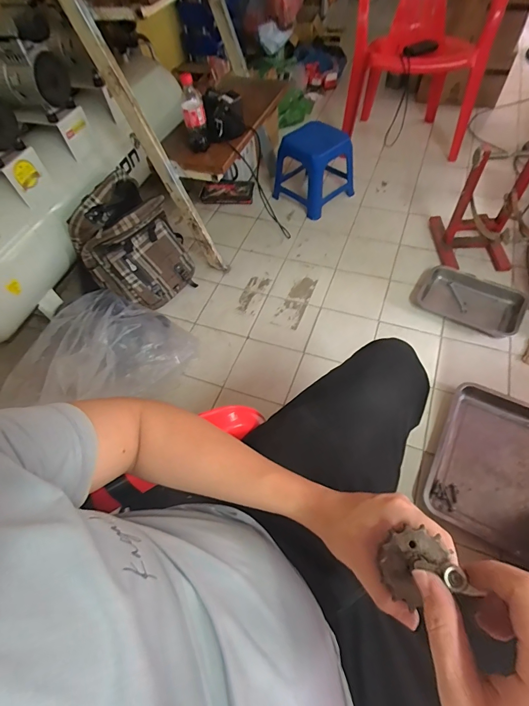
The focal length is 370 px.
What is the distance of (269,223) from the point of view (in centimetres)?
148.5

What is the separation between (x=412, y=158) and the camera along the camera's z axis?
5.377 ft

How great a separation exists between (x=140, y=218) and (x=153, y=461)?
84.6cm

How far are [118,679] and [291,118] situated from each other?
2.15 m

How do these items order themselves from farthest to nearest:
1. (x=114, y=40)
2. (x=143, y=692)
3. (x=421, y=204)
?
(x=421, y=204) → (x=114, y=40) → (x=143, y=692)

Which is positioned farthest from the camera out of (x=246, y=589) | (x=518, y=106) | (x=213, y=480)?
(x=518, y=106)

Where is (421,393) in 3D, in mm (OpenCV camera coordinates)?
(238, 61, 560)

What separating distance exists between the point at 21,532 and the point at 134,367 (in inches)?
32.94

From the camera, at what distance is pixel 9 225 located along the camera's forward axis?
0.90 metres

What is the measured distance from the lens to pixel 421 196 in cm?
150.4

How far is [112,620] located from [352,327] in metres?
1.08

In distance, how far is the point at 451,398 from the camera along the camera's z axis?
3.419 feet

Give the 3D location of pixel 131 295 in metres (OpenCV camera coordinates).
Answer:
(-0.426, -0.186, 1.183)

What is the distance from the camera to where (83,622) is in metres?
0.19

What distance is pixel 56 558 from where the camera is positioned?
0.21 meters

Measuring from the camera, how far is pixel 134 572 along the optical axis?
0.23 meters

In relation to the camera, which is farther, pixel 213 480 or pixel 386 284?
pixel 386 284

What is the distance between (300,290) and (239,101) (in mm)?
622

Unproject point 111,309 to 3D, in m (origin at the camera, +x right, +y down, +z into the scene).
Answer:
(-0.442, -0.126, 1.061)

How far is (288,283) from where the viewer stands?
1330 mm

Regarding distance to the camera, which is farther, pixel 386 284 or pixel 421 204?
pixel 421 204

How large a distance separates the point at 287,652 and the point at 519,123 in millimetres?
2300

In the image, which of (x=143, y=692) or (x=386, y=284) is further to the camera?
(x=386, y=284)
